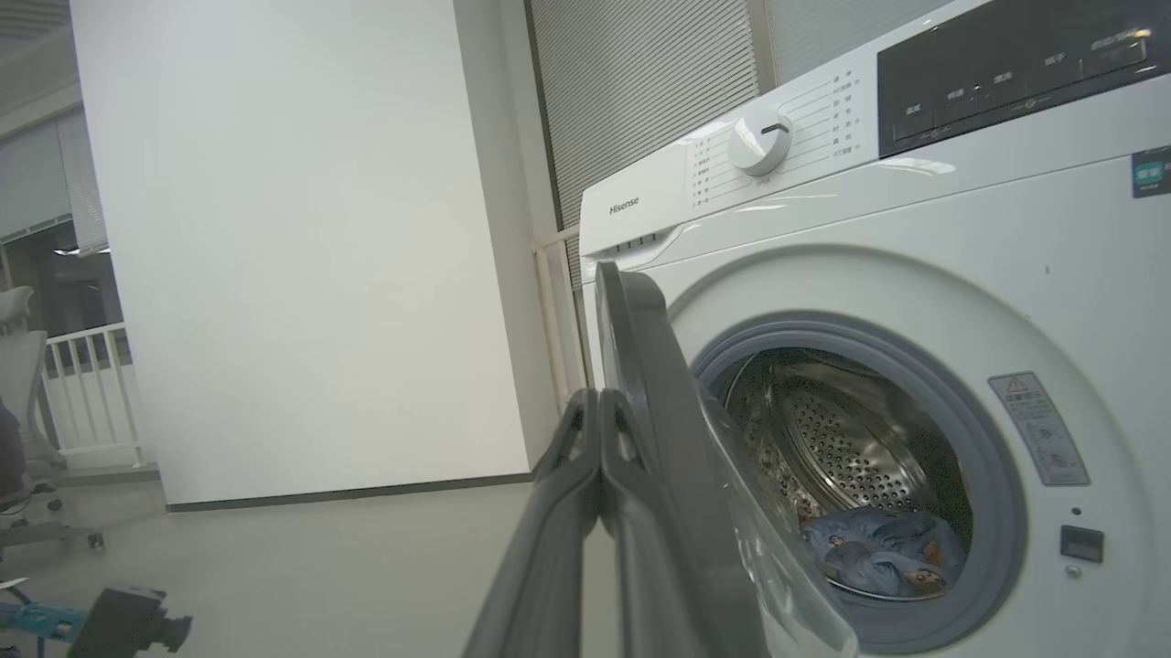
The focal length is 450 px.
Query: To push the knob at 762,131 away from the white railing at 87,400, which side of the knob at 762,131 does my hand go on, left or right, from the camera's view?
Result: left
Query: To crop this photo so the white railing at 87,400 stays in but the knob at 762,131 is cut off, which side should I trim from, right or left?
Result: right
Query: Sweeping a ruler's edge top-to-bottom across the picture, which object does it meet first, the white railing at 87,400 or the knob at 762,131?
Result: the knob
